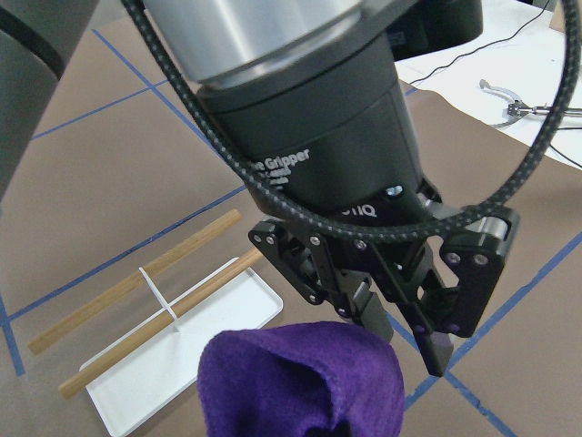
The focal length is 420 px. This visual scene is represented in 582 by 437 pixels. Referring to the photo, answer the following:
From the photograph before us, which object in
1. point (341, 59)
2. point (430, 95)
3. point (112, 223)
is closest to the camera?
point (341, 59)

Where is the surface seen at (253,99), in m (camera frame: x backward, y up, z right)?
(-0.145, 0.041, -0.013)

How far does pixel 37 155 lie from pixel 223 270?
1.886 feet

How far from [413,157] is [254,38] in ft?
0.247

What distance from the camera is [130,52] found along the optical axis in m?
1.061

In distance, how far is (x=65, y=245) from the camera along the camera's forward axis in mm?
661

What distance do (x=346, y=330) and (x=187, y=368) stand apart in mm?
369

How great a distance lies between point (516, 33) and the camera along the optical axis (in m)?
1.150

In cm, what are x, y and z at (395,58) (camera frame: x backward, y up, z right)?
(-22.1, 8.3, 5.4)

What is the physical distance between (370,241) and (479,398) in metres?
0.386

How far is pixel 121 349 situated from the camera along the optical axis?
1.403 feet

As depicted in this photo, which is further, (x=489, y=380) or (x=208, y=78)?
(x=489, y=380)

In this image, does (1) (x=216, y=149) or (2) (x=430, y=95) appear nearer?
(1) (x=216, y=149)

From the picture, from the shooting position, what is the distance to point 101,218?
69.1 centimetres

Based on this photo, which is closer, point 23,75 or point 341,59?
point 341,59

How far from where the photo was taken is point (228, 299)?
0.565 metres

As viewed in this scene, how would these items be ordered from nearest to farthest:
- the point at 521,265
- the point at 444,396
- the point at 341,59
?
the point at 341,59 < the point at 444,396 < the point at 521,265

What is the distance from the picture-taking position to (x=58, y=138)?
84.9 cm

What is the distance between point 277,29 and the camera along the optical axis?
13.3 centimetres

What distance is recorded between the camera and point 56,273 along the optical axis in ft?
2.048

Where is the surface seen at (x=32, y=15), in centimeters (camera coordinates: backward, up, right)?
(-16.3, 7.8, -10.1)

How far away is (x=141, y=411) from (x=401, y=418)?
1.254 feet

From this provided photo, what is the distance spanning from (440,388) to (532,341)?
0.127 m
